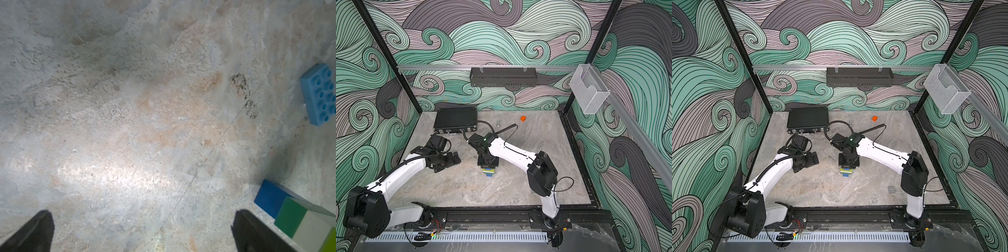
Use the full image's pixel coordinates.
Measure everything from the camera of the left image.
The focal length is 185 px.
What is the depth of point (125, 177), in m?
0.182
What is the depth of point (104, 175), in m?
0.176
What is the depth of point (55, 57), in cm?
14.5
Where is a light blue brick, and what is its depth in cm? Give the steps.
Pixel: (319, 95)
Edges: (313, 66), (327, 121)
Apparent size = √((327 - 313)² + (121 - 66)²) = 57 px
Physical size ≈ 6.7 cm
Distance from the camera = focal length · physical size / apparent size = 185 · 6.7 / 57 = 21.7 cm
